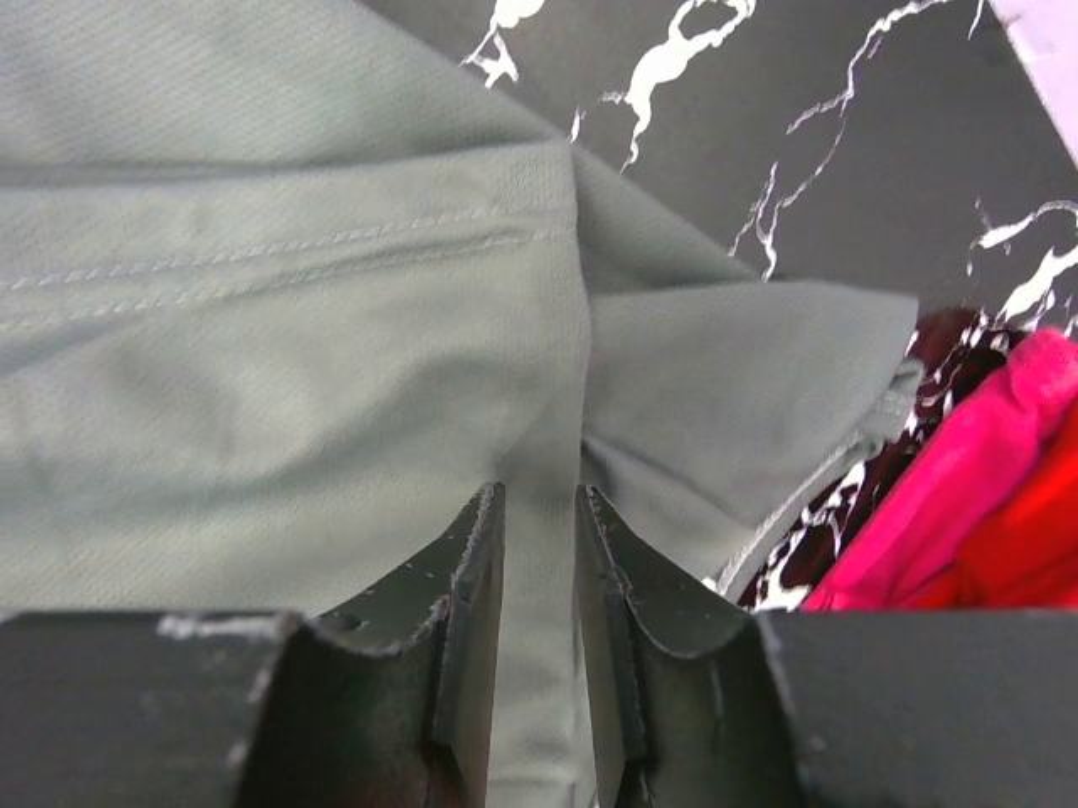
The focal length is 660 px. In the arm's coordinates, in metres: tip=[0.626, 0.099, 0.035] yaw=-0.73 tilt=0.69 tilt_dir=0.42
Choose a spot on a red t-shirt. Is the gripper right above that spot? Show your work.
Red t-shirt: pixel (1031, 536)
Where the gripper would land: (524, 482)
Gap right in the image ≈ 0.128 m
Gap up in the image ≈ -0.021 m
Image right, in the arm's axes = (cos(yaw), sin(yaw)) = (cos(-0.73), sin(-0.73)) = (0.745, -0.667)
Image up, in the arm's axes = (-sin(yaw), cos(yaw)) = (0.667, 0.745)
Move = gap right × image right + gap up × image up = 0.128 × (0.745, -0.667) + (-0.021) × (0.667, 0.745) = (0.081, -0.101) m
Target = tip + move = (0.626, 0.099) + (0.081, -0.101) = (0.707, -0.002) m
Length of the move = √(0.081² + (-0.101)²) = 0.129 m
Lined up (within 0.02 m)? 0.129 ≥ 0.02, so no
